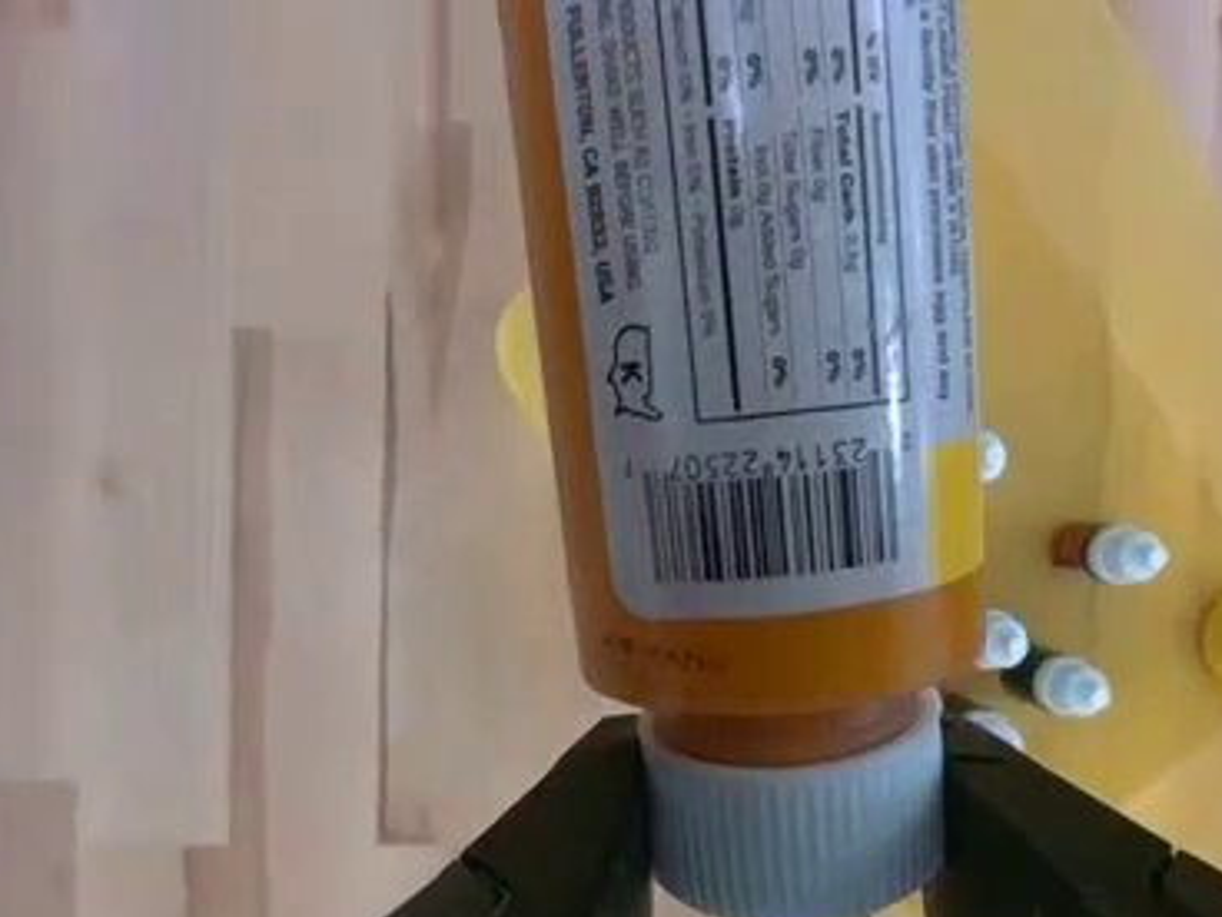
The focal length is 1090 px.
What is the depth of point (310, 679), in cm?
32.6
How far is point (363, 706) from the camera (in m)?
0.329
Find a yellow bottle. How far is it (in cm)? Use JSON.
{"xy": [742, 134], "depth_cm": 7.0}
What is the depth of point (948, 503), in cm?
7.9
